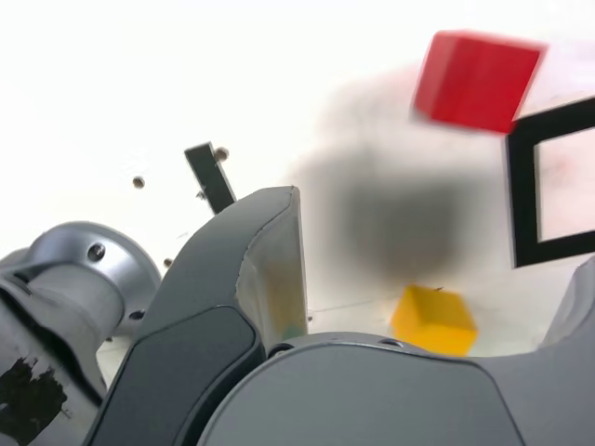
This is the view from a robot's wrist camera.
Q1. Distance of the red cube at (477,82) relative to the yellow cube at (432,321)?
1: 0.073 meters
2: 0.146 meters
A1. 2: 0.146 meters

Q2. Estimate depth: the yellow cube at (432,321).
1: 0.152 meters
2: 0.234 meters
3: 0.360 meters
A2. 2: 0.234 meters

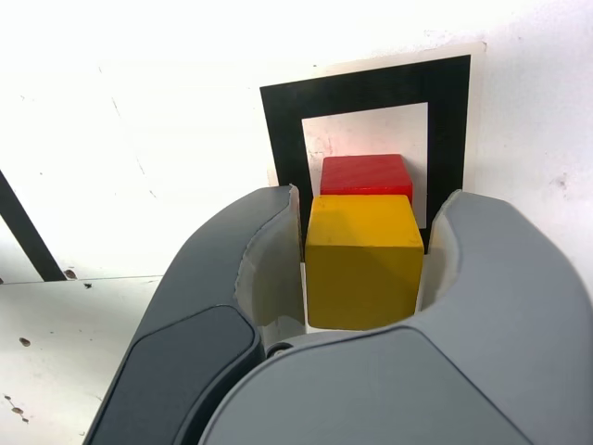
Q3. Distance of the yellow cube at (362,260) relative to the spot at (99,46)?
1: 0.043 meters
2: 0.067 meters
3: 0.165 meters
4: 0.105 meters
A3. 3: 0.165 meters

Q4. Estimate depth: the yellow cube at (362,260).
1: 0.235 meters
2: 0.064 meters
3: 0.123 meters
A4. 3: 0.123 meters

